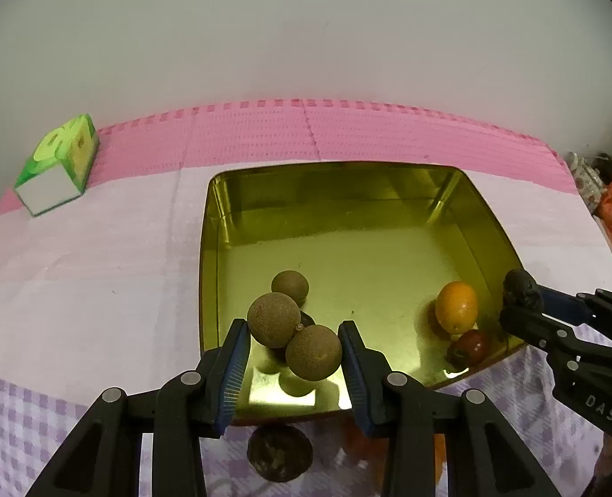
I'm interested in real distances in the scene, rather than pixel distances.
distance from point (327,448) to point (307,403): 34 millimeters
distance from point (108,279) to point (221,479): 186 millimeters
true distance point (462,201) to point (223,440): 288 millimeters
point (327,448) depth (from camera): 138 millimeters
